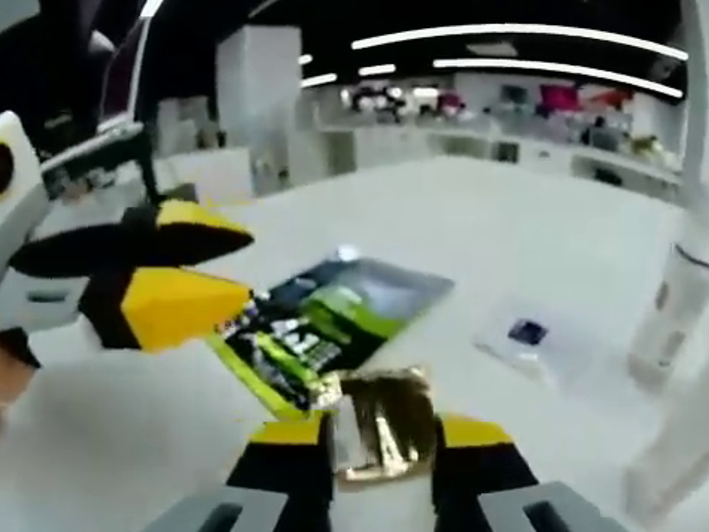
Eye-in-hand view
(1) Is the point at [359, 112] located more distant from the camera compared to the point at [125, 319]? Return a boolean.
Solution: True
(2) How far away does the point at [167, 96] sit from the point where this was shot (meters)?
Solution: 3.748 m
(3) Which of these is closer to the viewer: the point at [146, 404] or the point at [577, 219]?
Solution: The point at [146, 404]
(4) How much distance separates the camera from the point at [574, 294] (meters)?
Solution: 0.214 m
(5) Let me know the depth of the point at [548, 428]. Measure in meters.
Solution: 0.117 m
